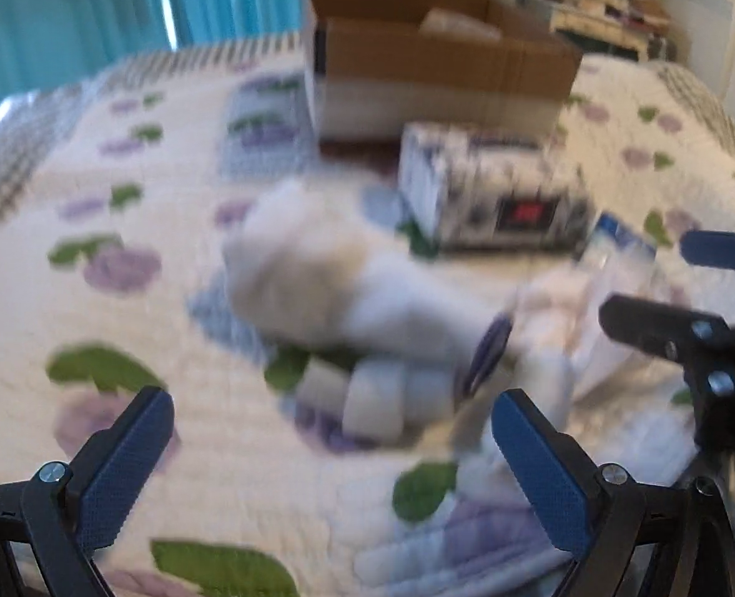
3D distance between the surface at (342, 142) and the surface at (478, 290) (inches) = 6.1
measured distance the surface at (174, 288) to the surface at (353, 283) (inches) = 4.0
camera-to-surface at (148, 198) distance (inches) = 9.3
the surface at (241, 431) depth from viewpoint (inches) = 5.6
